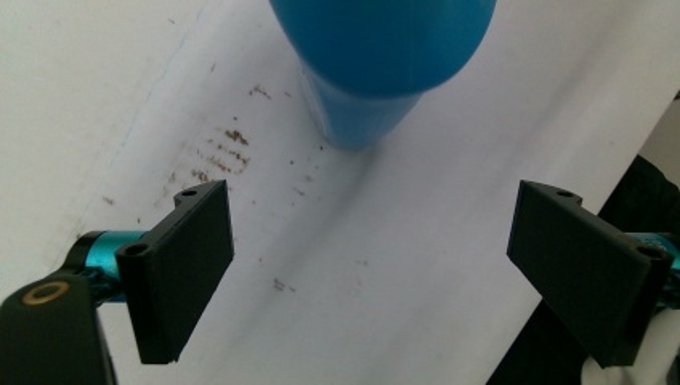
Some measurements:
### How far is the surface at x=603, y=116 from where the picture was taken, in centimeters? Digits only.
23.9

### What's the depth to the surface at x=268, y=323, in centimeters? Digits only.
24.0

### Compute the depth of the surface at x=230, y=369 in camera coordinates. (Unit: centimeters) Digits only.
24.0

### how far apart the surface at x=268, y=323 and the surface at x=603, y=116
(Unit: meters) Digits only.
0.272

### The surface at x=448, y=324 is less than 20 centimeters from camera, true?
nope

